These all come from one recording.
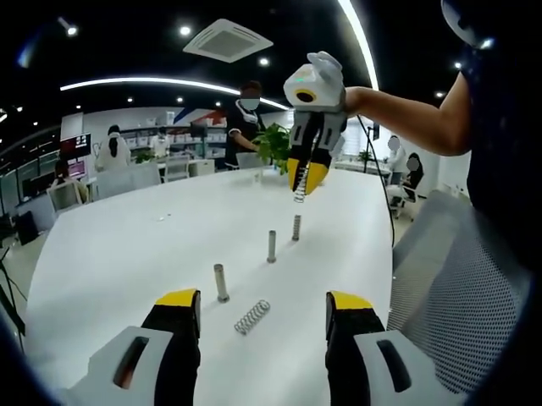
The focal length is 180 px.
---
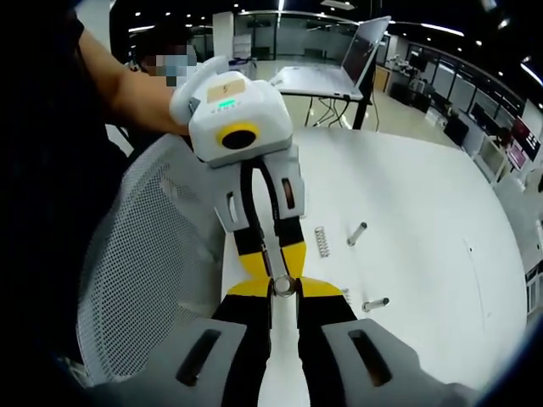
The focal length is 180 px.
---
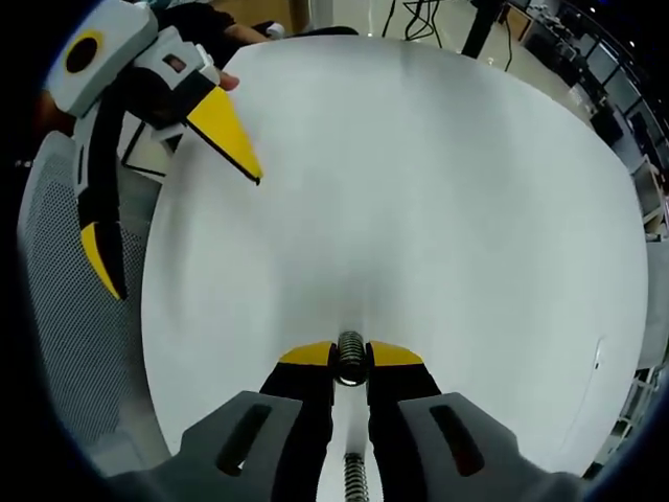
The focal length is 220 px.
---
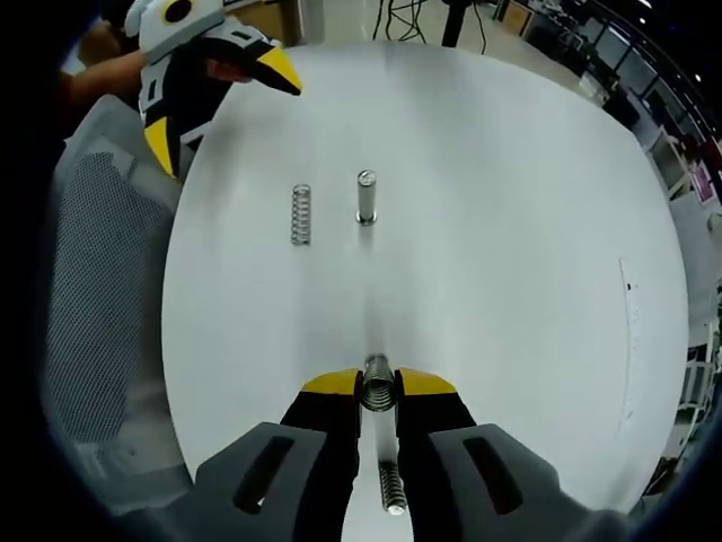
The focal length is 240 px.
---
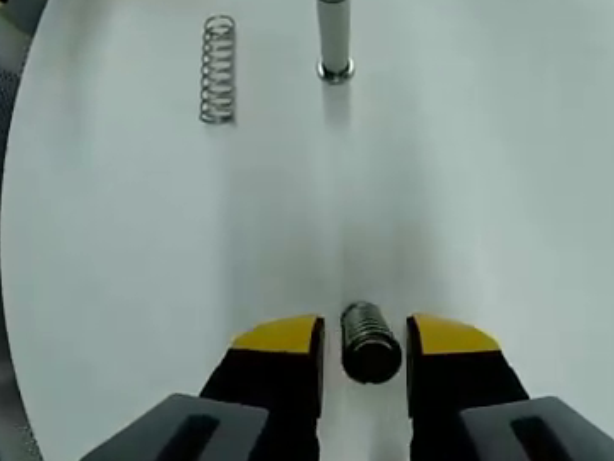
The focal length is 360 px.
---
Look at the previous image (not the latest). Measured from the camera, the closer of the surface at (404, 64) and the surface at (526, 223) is the surface at (526, 223).
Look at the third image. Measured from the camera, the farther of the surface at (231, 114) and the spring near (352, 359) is the spring near (352, 359).
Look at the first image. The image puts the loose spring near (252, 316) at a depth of 19.3cm.
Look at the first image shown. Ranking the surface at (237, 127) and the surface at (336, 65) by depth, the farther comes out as the surface at (237, 127).
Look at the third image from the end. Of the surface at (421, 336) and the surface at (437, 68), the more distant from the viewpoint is the surface at (437, 68).
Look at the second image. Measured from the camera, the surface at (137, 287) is 15.0cm away.
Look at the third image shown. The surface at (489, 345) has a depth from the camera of 13.4cm.
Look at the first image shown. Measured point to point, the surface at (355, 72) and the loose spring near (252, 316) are 438.3cm apart.
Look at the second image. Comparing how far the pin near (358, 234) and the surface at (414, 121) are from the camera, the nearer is the pin near (358, 234).
